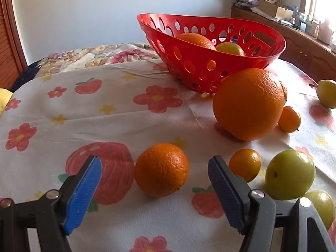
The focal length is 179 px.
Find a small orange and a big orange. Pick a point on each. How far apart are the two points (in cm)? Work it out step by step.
Small orange: at (161, 170), depth ≈ 12.5 cm
Big orange: at (248, 103), depth ≈ 15.3 cm
Offset across the image ≈ 9.8 cm
Depth offset = 15.3 - 12.5 = 2.8 cm
Straight-line distance = sqrt(offset across the image^2 + depth offset^2) = sqrt(9.8^2 + 2.8^2) = 10.2 cm
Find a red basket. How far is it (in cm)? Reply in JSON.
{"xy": [211, 55], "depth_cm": 17.9}
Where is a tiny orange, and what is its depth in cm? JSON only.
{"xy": [289, 119], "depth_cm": 18.7}
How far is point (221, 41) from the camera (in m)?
0.344
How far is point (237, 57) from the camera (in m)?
0.172
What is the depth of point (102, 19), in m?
1.663
